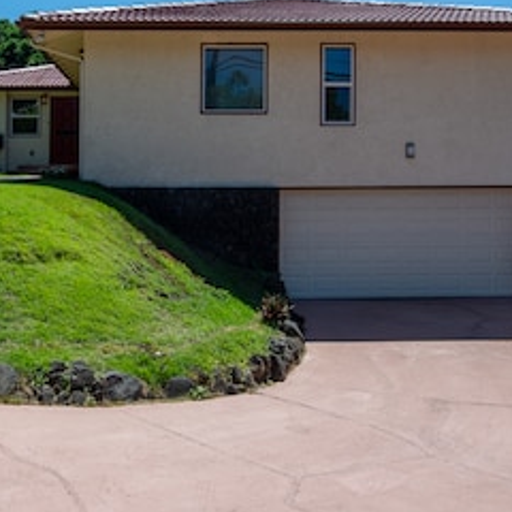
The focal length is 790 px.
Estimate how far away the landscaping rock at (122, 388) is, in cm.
695.7
